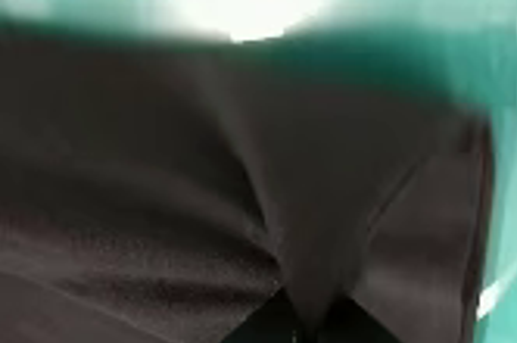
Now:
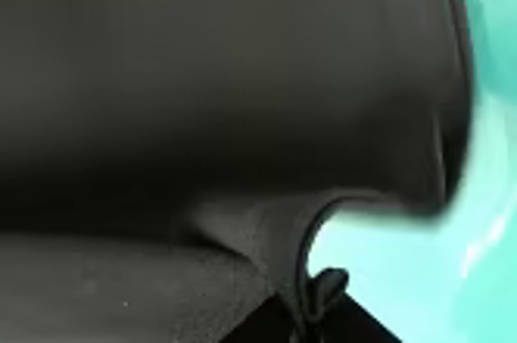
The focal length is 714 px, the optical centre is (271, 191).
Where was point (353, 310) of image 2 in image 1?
on the gripper
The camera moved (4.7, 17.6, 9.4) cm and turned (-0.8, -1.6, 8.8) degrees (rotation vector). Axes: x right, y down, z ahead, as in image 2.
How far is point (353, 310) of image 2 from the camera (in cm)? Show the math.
In image 1: it moves with the camera, so can't triangulate
Depth ~ 14.9 cm
